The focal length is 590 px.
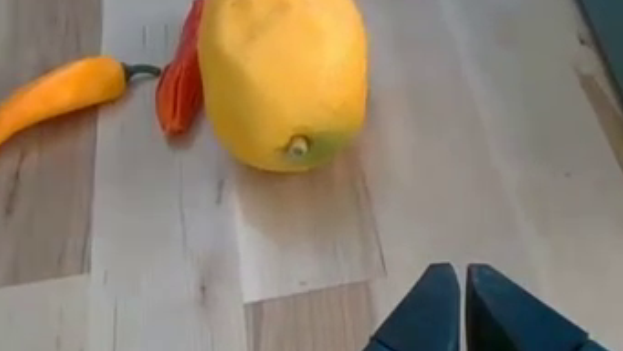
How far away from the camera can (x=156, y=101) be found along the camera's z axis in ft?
0.71

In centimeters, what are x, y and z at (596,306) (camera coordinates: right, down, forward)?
(8.8, 4.0, 17.0)

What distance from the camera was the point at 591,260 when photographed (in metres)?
0.18

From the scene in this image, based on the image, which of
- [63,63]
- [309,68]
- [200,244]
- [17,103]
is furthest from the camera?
[63,63]

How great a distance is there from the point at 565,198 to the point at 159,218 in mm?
134

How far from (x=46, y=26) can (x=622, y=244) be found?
22.7 centimetres

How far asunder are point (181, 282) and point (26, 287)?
45 mm

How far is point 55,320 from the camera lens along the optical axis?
184 mm

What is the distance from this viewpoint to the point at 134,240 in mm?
196

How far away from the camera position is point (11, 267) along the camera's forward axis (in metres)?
0.19

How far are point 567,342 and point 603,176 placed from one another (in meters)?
0.15

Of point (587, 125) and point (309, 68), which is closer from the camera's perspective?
point (309, 68)

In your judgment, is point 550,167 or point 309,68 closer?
point 309,68

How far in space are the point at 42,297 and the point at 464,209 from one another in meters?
0.13

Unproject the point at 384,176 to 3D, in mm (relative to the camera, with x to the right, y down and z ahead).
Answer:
(26, 0, 202)

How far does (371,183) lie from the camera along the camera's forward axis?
200 millimetres

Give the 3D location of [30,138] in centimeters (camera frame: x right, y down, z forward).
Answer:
(-9.3, -1.2, 22.0)

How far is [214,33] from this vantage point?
175 mm

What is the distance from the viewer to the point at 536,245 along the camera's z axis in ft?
0.60

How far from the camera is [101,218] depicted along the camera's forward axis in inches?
7.93

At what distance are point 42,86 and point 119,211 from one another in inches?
2.02

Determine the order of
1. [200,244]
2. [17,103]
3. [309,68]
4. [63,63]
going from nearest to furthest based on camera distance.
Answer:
[309,68] → [200,244] → [17,103] → [63,63]
